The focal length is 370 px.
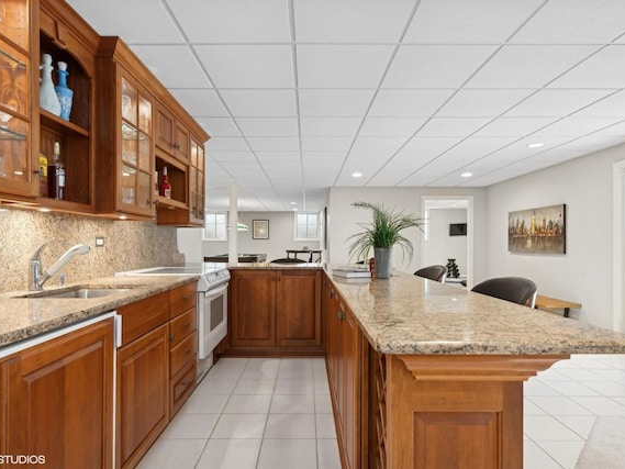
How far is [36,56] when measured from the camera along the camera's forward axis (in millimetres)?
1560

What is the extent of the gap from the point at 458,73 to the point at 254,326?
9.39ft

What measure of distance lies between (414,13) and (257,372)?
115 inches

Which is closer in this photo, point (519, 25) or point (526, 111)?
point (519, 25)

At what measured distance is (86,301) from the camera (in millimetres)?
1546

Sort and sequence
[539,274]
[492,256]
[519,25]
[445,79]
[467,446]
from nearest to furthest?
1. [467,446]
2. [519,25]
3. [445,79]
4. [539,274]
5. [492,256]

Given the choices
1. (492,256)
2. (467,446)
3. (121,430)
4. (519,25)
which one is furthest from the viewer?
(492,256)

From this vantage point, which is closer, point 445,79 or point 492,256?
point 445,79

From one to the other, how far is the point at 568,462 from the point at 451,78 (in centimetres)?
236

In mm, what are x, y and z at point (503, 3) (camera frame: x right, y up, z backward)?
(900, 1087, -1774)

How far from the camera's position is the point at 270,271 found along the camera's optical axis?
382 centimetres

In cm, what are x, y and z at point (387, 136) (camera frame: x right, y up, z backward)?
(78, 102, -391)

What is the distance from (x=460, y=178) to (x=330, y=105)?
13.8ft

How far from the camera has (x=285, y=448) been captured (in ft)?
6.80

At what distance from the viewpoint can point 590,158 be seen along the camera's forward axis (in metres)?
4.79

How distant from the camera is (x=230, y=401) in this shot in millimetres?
2700

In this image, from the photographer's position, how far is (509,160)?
5.13 m

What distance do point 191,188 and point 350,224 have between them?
14.2 feet

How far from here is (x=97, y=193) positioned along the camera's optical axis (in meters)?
2.13

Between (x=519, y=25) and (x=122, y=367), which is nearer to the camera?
(x=122, y=367)

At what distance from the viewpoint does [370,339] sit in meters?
1.02

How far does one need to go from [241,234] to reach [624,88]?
38.2ft

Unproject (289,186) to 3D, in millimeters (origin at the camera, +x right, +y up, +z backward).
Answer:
(-459, 955, -7357)
